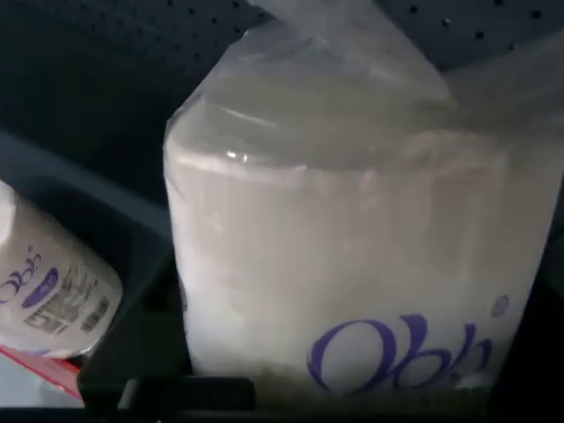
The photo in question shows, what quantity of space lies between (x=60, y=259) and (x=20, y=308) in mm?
30

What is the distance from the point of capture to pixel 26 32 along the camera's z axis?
1.617 ft

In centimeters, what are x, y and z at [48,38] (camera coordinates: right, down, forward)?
(-28.7, -21.4, 48.6)

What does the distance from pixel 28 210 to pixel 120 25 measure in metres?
0.35

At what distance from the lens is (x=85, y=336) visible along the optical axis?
0.891 ft

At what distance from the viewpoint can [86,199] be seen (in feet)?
1.21

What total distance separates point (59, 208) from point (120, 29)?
23.4cm

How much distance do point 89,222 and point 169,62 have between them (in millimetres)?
209

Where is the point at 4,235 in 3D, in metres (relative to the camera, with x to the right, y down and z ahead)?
(-0.119, 0.010, 0.171)

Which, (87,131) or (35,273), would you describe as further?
(87,131)

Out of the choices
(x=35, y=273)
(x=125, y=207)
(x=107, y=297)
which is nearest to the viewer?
(x=35, y=273)

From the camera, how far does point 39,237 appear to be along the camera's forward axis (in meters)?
0.20

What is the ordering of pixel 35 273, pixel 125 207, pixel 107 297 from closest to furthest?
1. pixel 35 273
2. pixel 107 297
3. pixel 125 207

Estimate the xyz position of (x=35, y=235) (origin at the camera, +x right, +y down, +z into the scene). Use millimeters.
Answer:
(-120, 12, 194)

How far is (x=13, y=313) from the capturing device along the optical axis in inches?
7.76

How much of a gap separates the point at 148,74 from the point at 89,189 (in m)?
0.16

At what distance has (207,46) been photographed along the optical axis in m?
0.41

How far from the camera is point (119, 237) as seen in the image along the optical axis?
0.35m

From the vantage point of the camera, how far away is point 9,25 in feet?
1.63

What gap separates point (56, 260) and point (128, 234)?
135 mm

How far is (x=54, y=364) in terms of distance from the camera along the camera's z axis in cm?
28.7

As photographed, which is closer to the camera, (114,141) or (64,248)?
(64,248)
